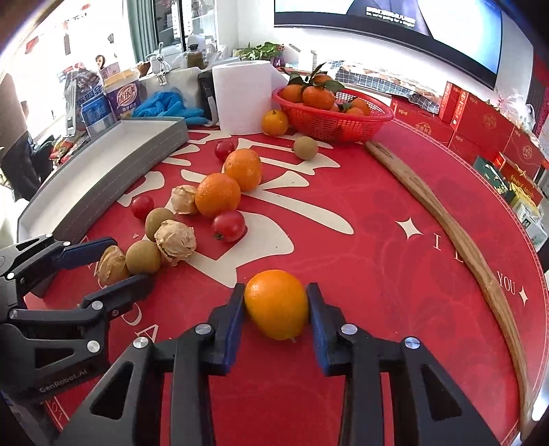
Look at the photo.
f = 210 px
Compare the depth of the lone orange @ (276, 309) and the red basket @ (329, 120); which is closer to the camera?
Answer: lone orange
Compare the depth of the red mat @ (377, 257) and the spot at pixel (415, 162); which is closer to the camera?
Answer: red mat @ (377, 257)
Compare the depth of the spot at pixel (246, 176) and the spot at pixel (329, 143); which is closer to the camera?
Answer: spot at pixel (246, 176)
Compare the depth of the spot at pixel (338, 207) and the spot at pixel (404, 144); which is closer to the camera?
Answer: spot at pixel (338, 207)
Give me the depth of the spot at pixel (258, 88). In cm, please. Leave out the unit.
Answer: 21.8
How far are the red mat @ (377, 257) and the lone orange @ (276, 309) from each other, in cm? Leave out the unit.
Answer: 9.1
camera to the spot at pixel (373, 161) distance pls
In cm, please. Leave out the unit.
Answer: 22.5
